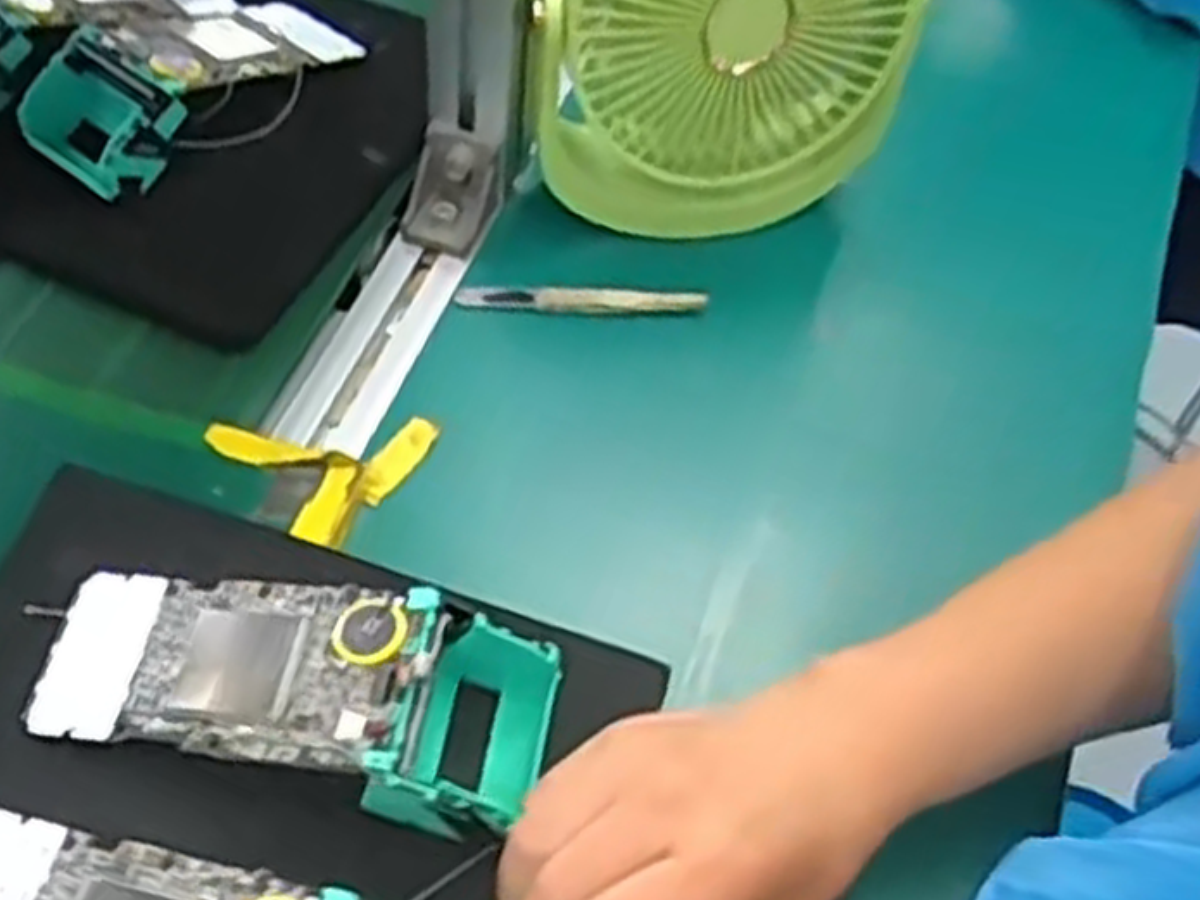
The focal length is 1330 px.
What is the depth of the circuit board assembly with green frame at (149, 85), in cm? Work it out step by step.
Endpoints: (44, 158), (298, 6)
Physical span ≈ 14.6 cm
Span in pixels = sqrt((298 - 44)^2 + (158 - 6)^2) = 296 px
Distance from the camera = focal length * physical span / span in pixels = 1330 * 14.6 / 296 = 65.6 cm
